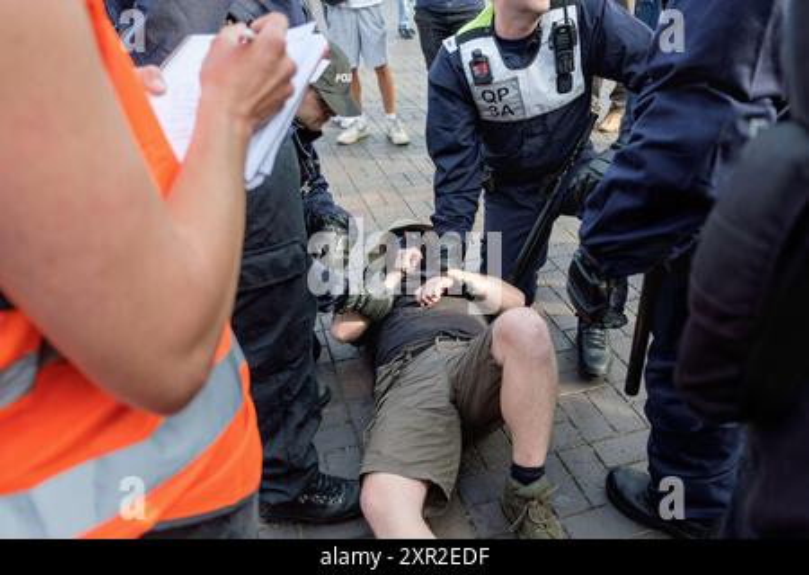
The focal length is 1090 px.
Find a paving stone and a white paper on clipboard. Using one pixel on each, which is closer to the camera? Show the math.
Paving stone: pixel (601, 525), depth ≈ 251.4 cm
White paper on clipboard: pixel (191, 92), depth ≈ 161.8 cm
Comparison: 161.8 < 251.4
Closer: white paper on clipboard
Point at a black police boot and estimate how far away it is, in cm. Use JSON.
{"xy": [644, 505], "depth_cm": 248.2}
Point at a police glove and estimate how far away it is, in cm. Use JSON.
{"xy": [594, 293], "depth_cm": 247.3}
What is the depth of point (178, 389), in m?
1.470
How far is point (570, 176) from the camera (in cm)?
313.8
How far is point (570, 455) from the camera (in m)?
2.714
